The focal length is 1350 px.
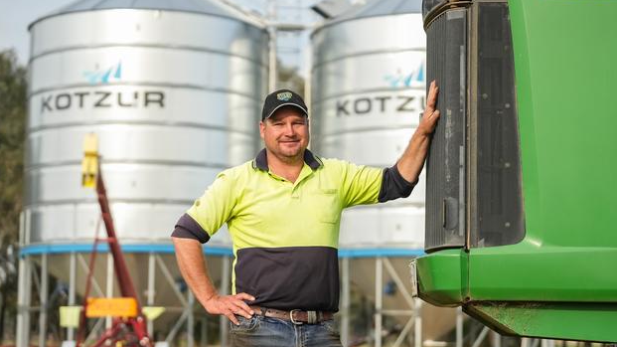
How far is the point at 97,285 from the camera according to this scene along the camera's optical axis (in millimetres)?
31519

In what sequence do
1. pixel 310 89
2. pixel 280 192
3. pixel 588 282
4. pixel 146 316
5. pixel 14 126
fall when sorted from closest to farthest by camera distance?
pixel 588 282, pixel 280 192, pixel 146 316, pixel 310 89, pixel 14 126

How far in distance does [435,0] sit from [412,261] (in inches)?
44.4

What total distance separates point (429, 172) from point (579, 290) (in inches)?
41.9

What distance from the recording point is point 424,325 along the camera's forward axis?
31.4 metres

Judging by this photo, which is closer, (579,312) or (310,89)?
(579,312)

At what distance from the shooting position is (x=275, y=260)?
19.0 feet

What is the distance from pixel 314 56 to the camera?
1284 inches

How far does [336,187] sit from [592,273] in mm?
1434

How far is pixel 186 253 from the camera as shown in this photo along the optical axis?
5834mm

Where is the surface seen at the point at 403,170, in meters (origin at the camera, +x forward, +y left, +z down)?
(5.97, -0.42, -0.01)

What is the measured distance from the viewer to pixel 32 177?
31.7 meters

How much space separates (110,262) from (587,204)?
2677 centimetres

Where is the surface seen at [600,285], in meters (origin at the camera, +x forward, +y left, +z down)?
(4.94, -1.07, 0.41)

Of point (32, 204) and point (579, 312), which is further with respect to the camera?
point (32, 204)

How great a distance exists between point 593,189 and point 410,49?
25322 millimetres

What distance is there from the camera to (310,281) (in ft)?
18.8

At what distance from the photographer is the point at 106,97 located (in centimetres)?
3033

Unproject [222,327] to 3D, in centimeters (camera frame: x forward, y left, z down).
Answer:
(3229, 206, 367)

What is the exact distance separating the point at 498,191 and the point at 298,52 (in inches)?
1174

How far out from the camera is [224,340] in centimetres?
3178

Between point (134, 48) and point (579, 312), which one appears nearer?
point (579, 312)

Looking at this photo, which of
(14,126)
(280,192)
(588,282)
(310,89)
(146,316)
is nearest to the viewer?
(588,282)
